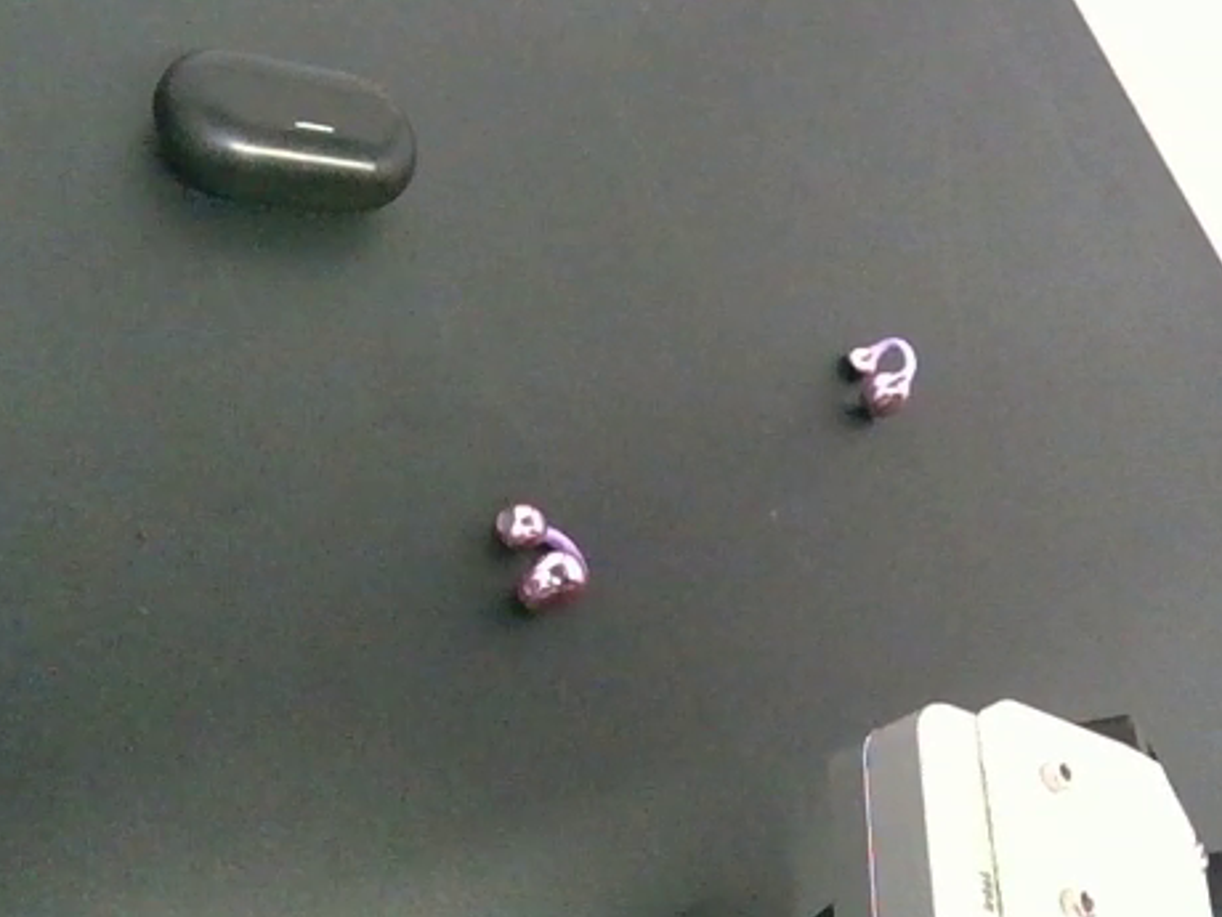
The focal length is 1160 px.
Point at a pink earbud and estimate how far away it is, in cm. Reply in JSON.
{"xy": [556, 578], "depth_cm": 29.1}
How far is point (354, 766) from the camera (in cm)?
25.2
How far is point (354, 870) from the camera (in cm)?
24.3
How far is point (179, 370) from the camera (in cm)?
26.4
